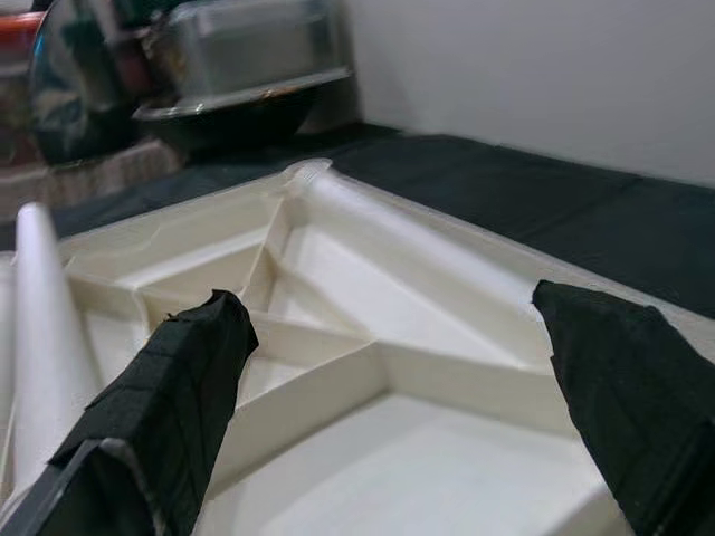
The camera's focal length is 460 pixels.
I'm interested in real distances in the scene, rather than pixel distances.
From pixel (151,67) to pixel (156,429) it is 103cm.
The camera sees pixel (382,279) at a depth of 33cm.
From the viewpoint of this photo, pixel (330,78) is 77cm away.
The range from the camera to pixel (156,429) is 6cm.
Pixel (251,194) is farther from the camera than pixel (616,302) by 39cm.
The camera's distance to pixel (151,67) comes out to 91cm.
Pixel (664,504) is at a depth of 6cm.
